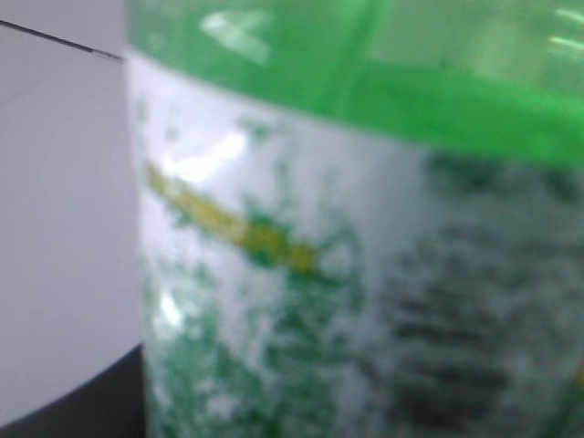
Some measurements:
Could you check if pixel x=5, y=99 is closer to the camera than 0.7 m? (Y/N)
Y.
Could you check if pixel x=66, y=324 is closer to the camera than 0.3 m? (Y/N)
N.
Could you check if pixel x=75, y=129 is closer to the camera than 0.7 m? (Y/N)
Y.
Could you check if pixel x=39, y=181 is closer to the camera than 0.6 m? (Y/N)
Y.
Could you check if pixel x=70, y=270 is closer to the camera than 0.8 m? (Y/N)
Y.
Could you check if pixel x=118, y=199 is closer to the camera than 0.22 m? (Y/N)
N.
